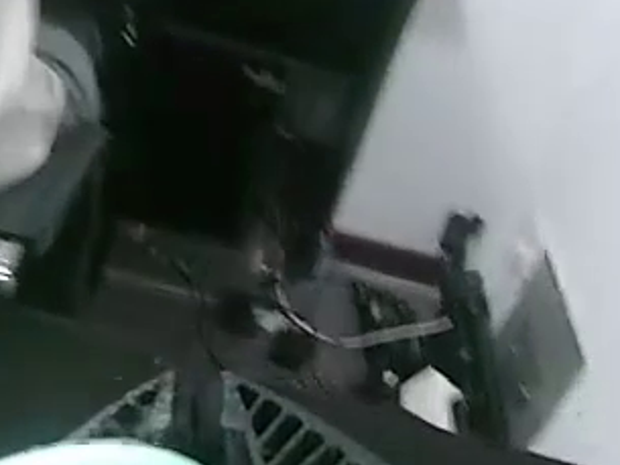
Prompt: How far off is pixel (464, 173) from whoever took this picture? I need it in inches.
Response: 70.6 in

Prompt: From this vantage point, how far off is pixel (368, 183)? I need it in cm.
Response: 183.1 cm

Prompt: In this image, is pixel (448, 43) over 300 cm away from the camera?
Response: no

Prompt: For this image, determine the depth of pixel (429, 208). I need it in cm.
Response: 184.3 cm

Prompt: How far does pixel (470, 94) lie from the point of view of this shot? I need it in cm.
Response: 171.1 cm

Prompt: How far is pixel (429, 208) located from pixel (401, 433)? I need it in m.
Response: 1.380 m

